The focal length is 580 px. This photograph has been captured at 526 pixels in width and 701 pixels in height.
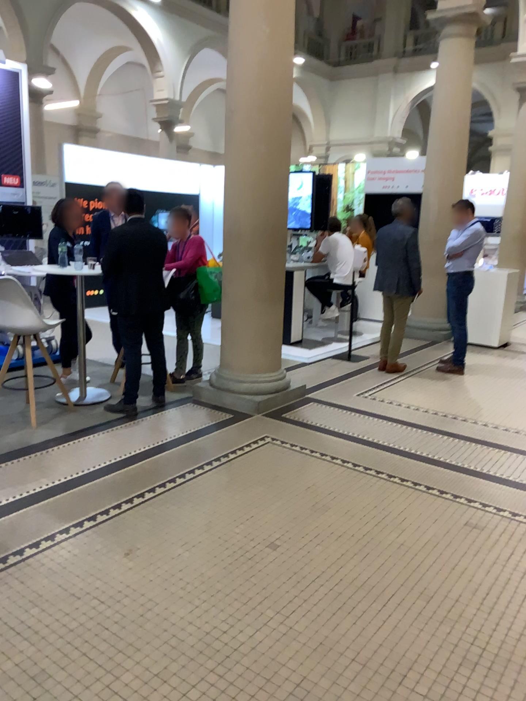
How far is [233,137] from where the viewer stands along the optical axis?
4.49m

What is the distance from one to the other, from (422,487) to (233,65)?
3327 mm

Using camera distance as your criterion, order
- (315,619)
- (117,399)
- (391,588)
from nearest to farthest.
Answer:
(315,619), (391,588), (117,399)

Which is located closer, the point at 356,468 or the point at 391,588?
the point at 391,588

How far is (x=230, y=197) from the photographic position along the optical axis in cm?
457

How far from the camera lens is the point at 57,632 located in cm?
214

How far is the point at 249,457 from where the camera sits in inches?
148

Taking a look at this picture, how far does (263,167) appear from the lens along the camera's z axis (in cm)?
446

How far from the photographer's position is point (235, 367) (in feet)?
15.8

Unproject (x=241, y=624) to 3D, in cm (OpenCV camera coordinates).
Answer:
(-9, 105, 221)

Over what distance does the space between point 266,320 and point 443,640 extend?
9.78 ft

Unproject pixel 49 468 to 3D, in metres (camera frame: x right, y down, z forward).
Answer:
(-1.29, 0.72, 3.49)

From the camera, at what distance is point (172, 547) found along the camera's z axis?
2.69 metres

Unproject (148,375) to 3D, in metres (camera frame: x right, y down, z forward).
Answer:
(-0.93, 0.21, 4.65)

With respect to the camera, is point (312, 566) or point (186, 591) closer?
point (186, 591)

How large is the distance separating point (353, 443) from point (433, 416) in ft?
3.18

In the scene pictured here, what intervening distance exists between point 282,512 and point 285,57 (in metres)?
3.33

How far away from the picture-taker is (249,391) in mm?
4762

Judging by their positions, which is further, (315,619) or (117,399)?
(117,399)

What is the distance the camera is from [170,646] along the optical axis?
208 cm

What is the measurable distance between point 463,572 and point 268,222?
9.64 ft

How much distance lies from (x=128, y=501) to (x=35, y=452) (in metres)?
0.99

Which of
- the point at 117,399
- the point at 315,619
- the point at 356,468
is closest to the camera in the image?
the point at 315,619
